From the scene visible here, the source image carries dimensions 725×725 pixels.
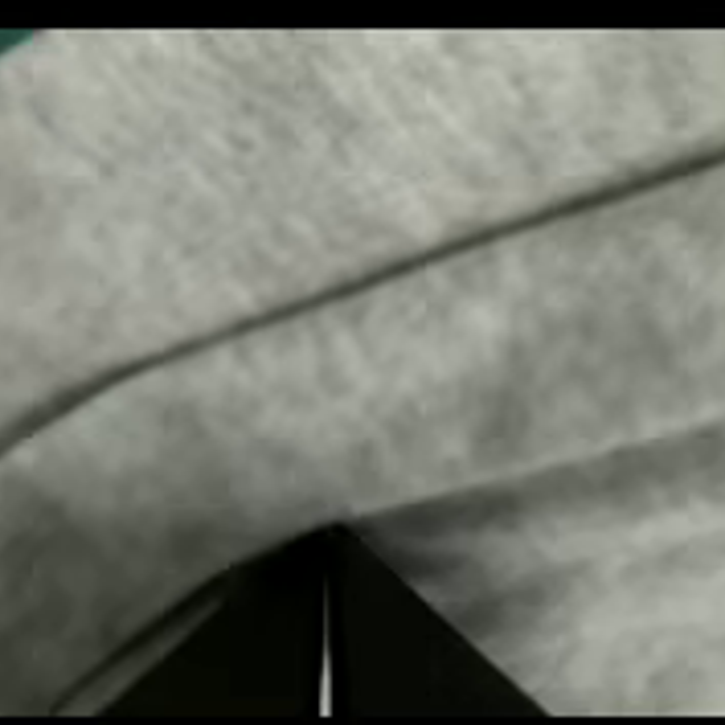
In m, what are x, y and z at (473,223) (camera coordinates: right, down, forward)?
(0.012, -0.015, 0.105)

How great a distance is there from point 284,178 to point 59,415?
0.038 metres

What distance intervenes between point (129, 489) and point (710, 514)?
6.8 cm

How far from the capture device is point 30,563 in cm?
11.4

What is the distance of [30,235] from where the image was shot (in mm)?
104

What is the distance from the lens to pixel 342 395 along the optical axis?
107mm

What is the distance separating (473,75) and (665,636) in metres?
0.073

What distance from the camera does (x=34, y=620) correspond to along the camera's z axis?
11.6 centimetres

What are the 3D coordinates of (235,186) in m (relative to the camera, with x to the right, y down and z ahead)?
(-0.013, -0.018, 0.102)

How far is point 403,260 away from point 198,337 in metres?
0.024

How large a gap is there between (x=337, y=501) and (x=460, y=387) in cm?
1.9

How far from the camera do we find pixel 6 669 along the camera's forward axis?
4.67 inches

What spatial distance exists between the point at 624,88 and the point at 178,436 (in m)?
0.059

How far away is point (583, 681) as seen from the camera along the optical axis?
0.125 meters

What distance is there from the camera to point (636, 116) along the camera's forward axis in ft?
0.327

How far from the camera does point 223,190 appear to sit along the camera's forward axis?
0.102 meters

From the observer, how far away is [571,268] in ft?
0.340

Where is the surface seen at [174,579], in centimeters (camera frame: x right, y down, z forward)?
(-2.2, 2.6, 11.5)
